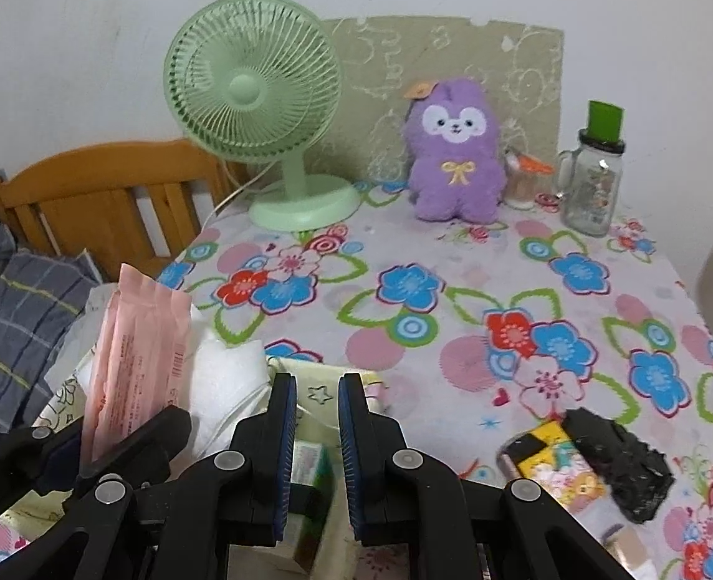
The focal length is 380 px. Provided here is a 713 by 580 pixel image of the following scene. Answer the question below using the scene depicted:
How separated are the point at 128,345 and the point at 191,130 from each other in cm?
39.9

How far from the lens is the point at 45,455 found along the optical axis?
85 mm

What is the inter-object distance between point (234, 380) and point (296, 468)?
0.079m

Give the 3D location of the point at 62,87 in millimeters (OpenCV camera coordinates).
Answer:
(-655, -472, 592)

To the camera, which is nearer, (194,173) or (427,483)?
(427,483)

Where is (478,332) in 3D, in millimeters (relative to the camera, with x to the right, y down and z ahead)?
(117, 40, 352)

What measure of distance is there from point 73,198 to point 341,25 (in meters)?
0.760

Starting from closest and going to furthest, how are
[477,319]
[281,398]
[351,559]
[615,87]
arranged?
[281,398] → [351,559] → [477,319] → [615,87]

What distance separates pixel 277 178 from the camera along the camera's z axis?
0.647 m

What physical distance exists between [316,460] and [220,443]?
80mm

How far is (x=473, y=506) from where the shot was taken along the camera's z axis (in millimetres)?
68

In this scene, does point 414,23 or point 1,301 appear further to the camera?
point 1,301

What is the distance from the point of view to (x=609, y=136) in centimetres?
39.9

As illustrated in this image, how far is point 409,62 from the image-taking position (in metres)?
0.522

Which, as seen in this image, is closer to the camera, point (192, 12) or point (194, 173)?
point (192, 12)

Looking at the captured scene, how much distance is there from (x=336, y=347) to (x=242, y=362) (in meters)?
0.200

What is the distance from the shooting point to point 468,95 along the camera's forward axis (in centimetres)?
50.2

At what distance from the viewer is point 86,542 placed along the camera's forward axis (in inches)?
1.87

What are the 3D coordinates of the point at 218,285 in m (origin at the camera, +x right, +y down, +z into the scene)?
(-0.164, -0.005, 0.438)

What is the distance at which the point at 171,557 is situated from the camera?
0.154ft

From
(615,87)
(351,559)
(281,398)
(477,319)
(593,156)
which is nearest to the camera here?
(281,398)

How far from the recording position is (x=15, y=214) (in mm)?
838

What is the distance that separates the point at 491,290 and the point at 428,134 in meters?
0.240
